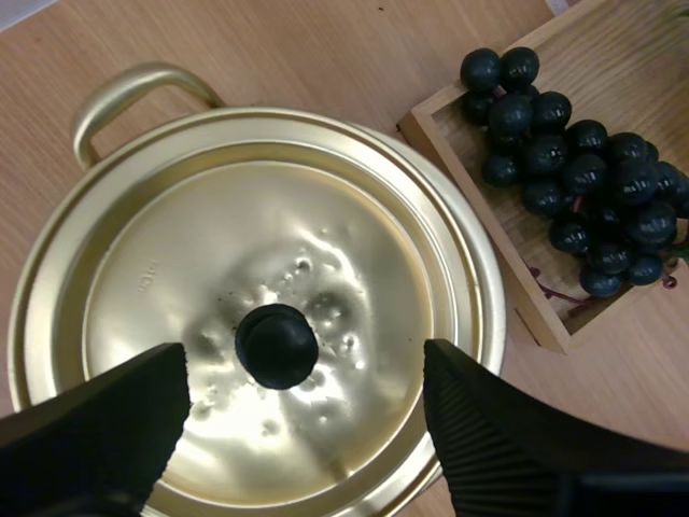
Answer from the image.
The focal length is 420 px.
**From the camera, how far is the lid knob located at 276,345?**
Roughly 5.3 inches.

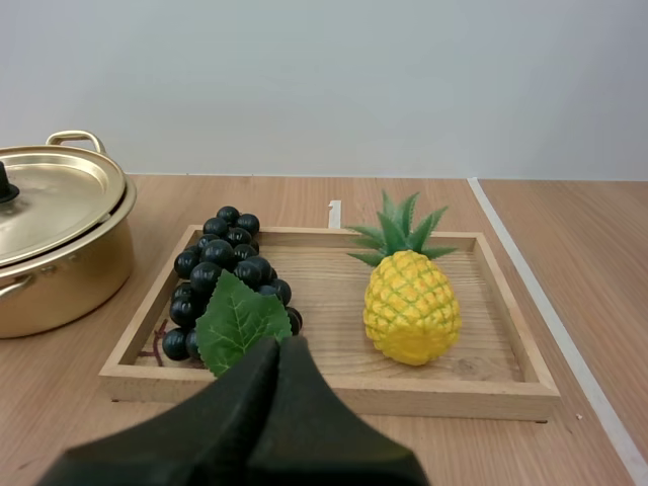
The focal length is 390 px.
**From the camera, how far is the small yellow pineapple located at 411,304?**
Roughly 8.5 inches.

